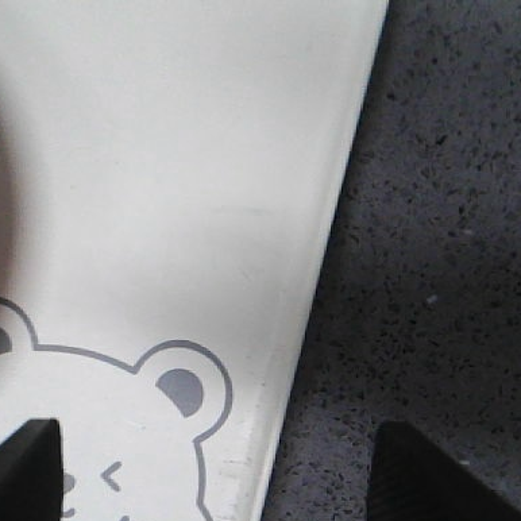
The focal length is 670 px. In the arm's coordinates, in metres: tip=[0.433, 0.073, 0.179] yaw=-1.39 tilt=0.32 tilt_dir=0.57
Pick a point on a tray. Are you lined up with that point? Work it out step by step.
Tray: pixel (157, 147)
Going straight down, the gripper lands at: (254, 373)
Gap right in the image ~ -0.034 m
Gap up in the image ~ 0.074 m
Image right, in the arm's axes = (cos(yaw), sin(yaw)) = (cos(-1.39), sin(-1.39)) = (0.180, -0.984)
Image up, in the arm's axes = (-sin(yaw), cos(yaw)) = (0.984, 0.180)
Move = gap right * image right + gap up * image up = -0.034 * (0.180, -0.984) + 0.074 * (0.984, 0.180) = (0.067, 0.047) m
Goal = tip + move = (0.433, 0.073) + (0.067, 0.047) = (0.500, 0.120) m
Length of the move = sqrt(0.067**2 + 0.047**2) = 0.082 m
Lined up (within 0.02 m)? 0.082 >= 0.02, so no
